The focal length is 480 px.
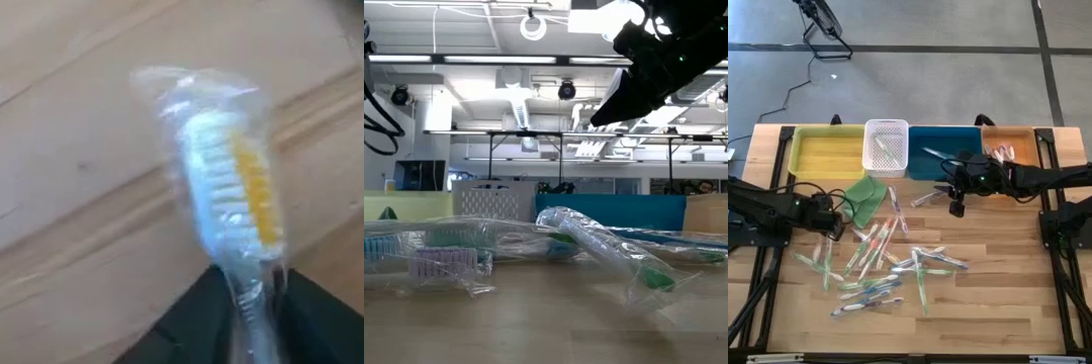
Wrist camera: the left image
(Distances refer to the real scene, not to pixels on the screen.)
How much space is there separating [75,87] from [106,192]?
23mm

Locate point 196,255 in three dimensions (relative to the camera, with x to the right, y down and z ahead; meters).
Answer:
(0.003, 0.015, 0.099)

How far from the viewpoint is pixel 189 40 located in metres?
0.10

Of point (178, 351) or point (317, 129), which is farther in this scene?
point (317, 129)

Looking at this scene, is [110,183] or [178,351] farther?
[110,183]

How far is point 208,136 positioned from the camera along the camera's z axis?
0.306 ft

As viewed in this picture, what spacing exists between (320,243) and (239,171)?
0.03 meters

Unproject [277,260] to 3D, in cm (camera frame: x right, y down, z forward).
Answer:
(1.9, 1.5, 9.2)

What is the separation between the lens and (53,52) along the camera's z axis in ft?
0.34

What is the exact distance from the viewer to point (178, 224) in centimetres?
9.9

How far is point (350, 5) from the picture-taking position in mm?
99

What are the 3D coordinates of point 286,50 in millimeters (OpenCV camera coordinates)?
(22, -27, 100)

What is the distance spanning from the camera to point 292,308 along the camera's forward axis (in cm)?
8.0

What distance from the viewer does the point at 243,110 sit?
0.323 feet

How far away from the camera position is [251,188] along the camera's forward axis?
0.301 ft

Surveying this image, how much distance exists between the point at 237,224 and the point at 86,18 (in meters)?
0.05

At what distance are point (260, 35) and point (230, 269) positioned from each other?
4.8cm

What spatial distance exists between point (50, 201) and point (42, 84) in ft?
0.08

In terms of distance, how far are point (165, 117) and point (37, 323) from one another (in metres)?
0.05

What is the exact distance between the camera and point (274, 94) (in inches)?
3.95
